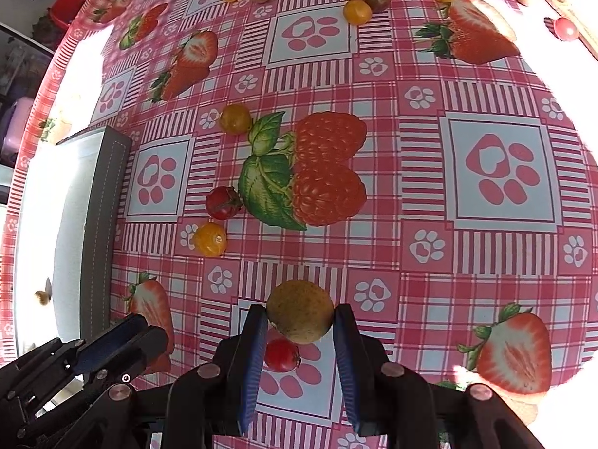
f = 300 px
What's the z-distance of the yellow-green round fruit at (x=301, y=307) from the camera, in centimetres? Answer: The yellow-green round fruit at (x=301, y=307) is at a depth of 11.3 cm.
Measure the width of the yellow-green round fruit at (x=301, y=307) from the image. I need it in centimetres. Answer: The yellow-green round fruit at (x=301, y=307) measures 2.7 cm across.
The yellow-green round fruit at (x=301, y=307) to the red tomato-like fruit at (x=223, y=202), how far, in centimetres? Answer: The vector from the yellow-green round fruit at (x=301, y=307) to the red tomato-like fruit at (x=223, y=202) has a length of 9.5 cm.
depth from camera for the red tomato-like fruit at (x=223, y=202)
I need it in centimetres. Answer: From where the picture was taken, the red tomato-like fruit at (x=223, y=202) is about 17.9 cm away.
